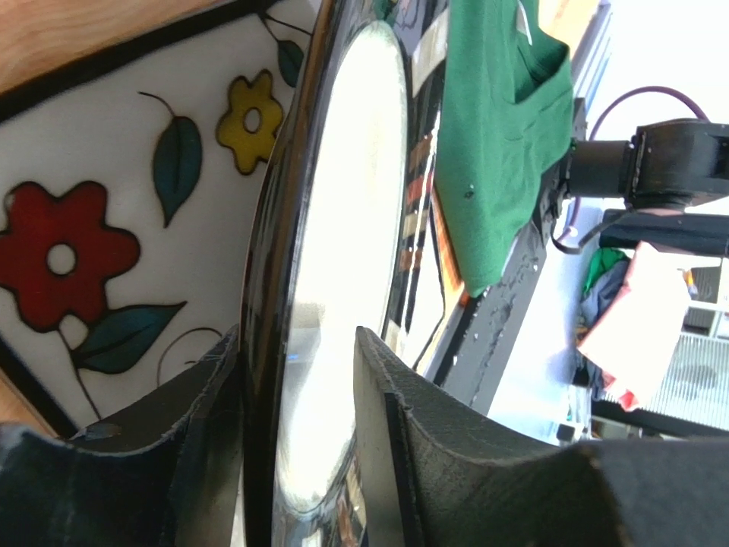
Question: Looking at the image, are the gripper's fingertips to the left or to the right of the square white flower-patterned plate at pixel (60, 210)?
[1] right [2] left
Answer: 1

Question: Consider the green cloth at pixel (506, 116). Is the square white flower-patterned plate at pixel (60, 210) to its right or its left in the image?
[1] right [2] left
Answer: 2

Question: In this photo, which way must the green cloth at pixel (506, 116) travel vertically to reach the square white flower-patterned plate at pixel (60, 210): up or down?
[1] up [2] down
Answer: 2

